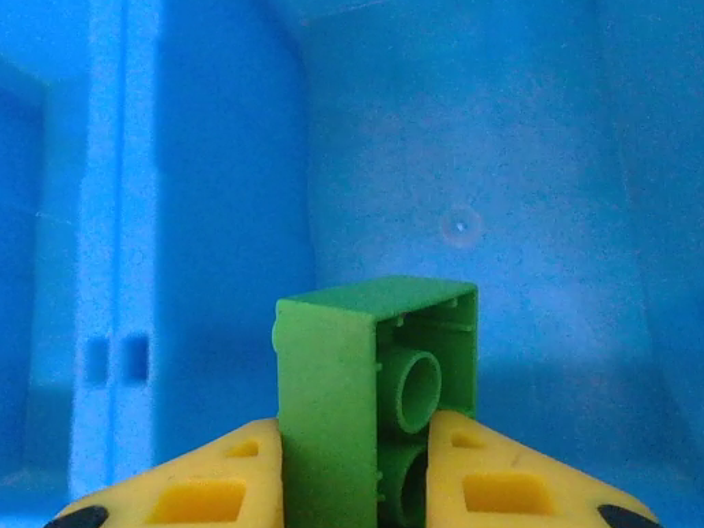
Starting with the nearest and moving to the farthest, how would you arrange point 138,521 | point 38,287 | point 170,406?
point 138,521 → point 170,406 → point 38,287

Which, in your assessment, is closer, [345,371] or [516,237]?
[345,371]

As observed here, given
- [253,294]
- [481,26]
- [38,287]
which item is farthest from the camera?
[38,287]

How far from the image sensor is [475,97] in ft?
0.730

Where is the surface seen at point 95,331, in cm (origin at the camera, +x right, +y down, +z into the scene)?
(-6.1, 1.6, 12.5)

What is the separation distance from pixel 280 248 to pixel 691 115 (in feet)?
0.439

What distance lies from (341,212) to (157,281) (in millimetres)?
116

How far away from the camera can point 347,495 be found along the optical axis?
0.078m

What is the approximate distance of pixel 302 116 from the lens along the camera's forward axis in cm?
23.8

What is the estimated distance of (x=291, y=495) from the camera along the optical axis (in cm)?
8.3

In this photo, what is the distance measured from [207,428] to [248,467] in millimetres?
72

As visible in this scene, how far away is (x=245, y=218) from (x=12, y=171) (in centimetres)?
16.9

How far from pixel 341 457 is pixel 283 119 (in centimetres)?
16.5

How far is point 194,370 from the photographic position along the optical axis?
0.451ft

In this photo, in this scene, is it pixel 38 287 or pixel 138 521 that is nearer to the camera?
pixel 138 521

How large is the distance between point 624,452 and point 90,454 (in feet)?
0.556

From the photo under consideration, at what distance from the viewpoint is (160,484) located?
0.069 metres

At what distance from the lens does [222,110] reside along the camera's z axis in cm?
16.6

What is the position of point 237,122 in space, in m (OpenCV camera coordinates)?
(-0.038, -0.047, 0.176)

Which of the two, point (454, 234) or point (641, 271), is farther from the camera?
point (454, 234)

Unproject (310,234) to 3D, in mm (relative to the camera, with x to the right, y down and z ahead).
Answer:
(-18, -13, 232)

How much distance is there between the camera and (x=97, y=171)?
0.132 meters

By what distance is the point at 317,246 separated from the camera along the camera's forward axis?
9.08 inches
